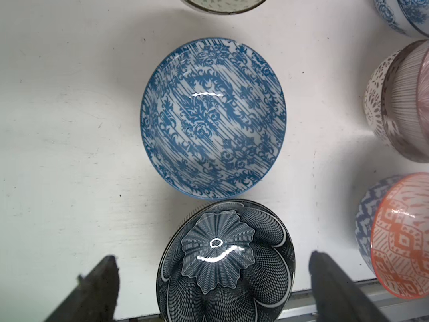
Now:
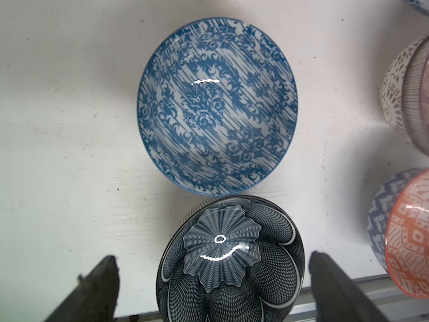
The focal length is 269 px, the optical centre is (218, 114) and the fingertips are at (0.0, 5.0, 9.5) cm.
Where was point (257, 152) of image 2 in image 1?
[250, 159]
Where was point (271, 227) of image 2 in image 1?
[264, 230]
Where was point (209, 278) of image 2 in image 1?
[205, 280]
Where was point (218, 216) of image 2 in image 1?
[214, 220]
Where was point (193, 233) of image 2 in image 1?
[190, 236]
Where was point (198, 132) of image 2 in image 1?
[195, 141]
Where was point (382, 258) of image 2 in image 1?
[368, 260]
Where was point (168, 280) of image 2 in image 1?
[167, 280]
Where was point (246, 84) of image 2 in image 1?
[240, 97]
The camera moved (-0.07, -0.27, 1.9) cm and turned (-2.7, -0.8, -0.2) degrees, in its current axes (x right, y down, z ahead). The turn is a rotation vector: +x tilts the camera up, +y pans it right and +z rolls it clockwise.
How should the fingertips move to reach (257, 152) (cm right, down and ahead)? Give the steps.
Match in image 1: (250, 159)
Lens distortion: small
Without the rotation = (250, 159) rotated by (2.7, 0.8, 0.2) degrees = (253, 146)
Parallax in y = 146 - 152 = -6 px, too small to triangulate
Depth ≈ 21.9 cm
Right of the camera ≈ 3.2 cm
Down from the camera ≈ 2.9 cm
Offset = (right, down, depth) - fingertips = (3.2, 2.9, 21.9) - (0.0, 5.0, 9.5) = (3.2, -2.1, 12.4) cm
If I closed now, would that point be between the fingertips? no
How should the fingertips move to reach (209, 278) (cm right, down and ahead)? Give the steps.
Match in image 1: (205, 280)
Lens distortion: small
Without the rotation = (205, 280) rotated by (2.7, 0.8, 0.2) degrees = (209, 263)
Parallax in y = 263 - 278 = -15 px
Pixels from centre = 263 - 114 = 149 px
Depth = (focal length * move down - pixels from centre * move ahead) / parallax = (269 * (-0.27) - 149 * 1.9) / (-15) = (-72.63 - 283.1) / (-15) = -355.73 / (-15) = 23.7 cm
Right of the camera ≈ -0.8 cm
Down from the camera ≈ 13.5 cm
Offset = (right, down, depth) - fingertips = (-0.8, 13.5, 23.7) - (0.0, 5.0, 9.5) = (-0.8, 8.5, 14.2) cm
If I closed now, would that point be between the fingertips? no
